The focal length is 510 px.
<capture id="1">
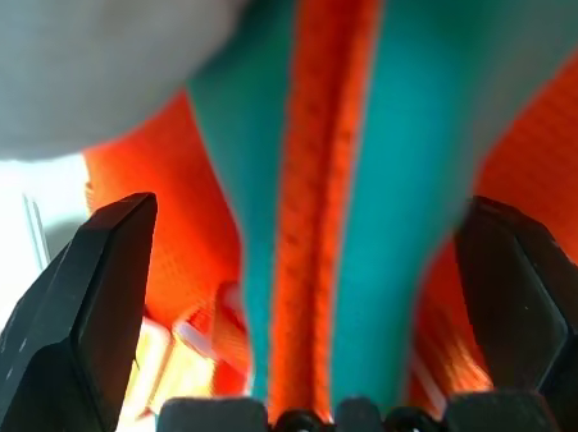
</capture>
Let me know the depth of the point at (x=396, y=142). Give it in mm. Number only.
83
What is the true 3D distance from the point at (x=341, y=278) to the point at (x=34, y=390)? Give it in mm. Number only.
54
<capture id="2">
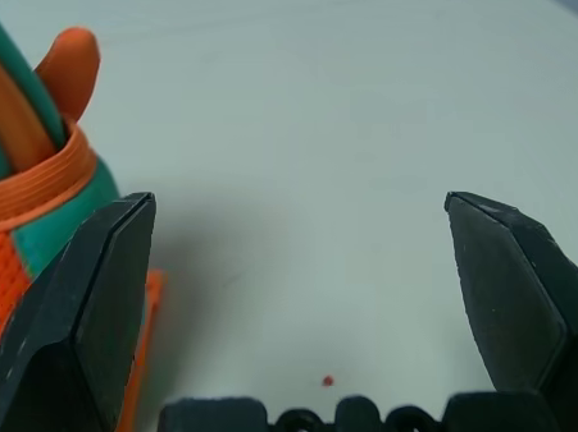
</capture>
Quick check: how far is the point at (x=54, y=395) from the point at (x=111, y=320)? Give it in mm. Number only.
17
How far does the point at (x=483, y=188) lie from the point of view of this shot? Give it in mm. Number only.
262
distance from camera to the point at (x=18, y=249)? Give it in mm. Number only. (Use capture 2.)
131
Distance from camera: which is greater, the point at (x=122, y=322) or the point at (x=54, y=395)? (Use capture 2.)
point at (x=122, y=322)
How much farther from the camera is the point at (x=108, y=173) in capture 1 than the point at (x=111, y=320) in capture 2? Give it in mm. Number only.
48
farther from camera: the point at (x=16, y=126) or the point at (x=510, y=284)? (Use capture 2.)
point at (x=16, y=126)
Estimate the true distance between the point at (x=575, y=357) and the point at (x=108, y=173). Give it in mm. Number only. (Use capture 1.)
116
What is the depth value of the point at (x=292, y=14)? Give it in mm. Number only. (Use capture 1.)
77
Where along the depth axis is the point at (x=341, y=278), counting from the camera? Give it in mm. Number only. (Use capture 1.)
97
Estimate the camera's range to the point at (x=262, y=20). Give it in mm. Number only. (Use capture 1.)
82
